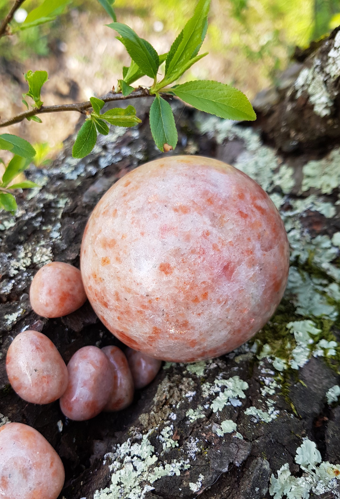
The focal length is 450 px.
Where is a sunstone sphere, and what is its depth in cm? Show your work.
Pixel: (184, 259)
Endpoints: (85, 289), (284, 229)
Apparent size = sqrt((284 - 85)^2 + (289 - 229)^2) = 208 px
Physical size: about 8.2 cm
Depth = focal length * physical size / apparent size = 450 * 8.2 / 208 = 17.7 cm
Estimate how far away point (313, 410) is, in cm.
18.5
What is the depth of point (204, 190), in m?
0.177
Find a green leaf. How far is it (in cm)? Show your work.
Pixel: (215, 98)
Endpoints: (171, 86), (254, 113)
Apparent size = sqrt((254 - 171)^2 + (113 - 86)^2) = 87 px
Physical size: about 3.1 cm
Depth = focal length * physical size / apparent size = 450 * 3.1 / 87 = 16.0 cm
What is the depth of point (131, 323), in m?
0.179
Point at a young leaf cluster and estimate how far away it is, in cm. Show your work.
Pixel: (101, 126)
Endpoints: (72, 150), (132, 106)
Apparent size = sqrt((132 - 72)^2 + (150 - 106)^2) = 74 px
Physical size: about 2.7 cm
Depth = focal length * physical size / apparent size = 450 * 2.7 / 74 = 16.4 cm
